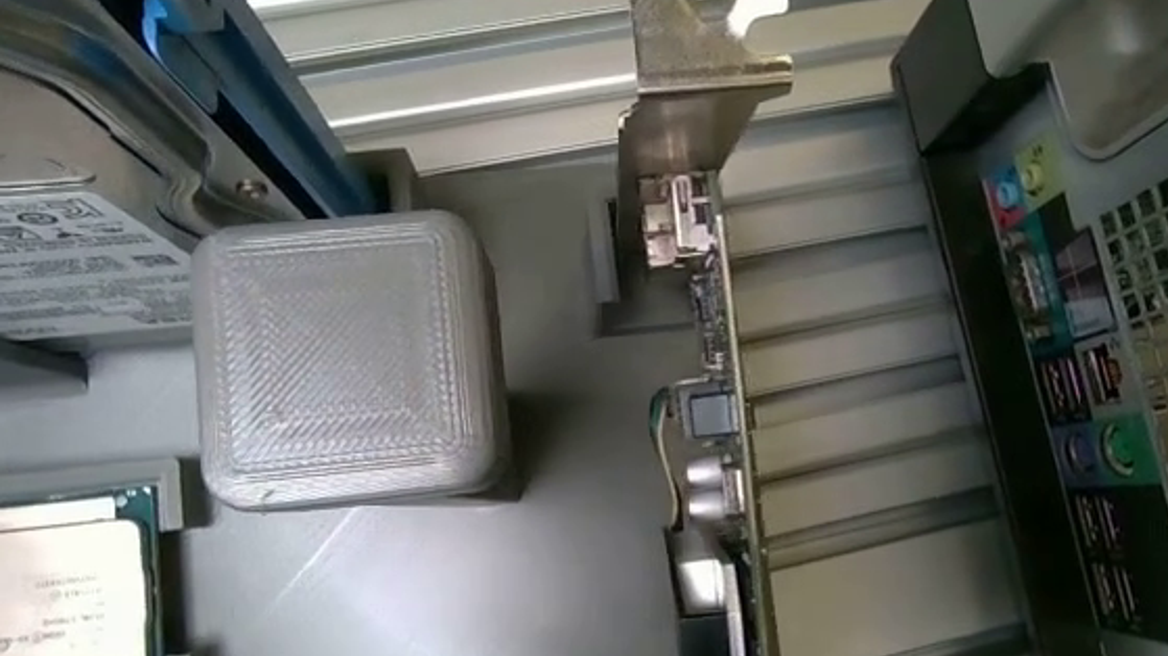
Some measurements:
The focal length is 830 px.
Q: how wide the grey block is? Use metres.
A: 0.029 m
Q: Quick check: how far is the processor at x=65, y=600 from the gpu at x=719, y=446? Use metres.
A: 0.162 m
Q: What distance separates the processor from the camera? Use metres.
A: 0.189 m
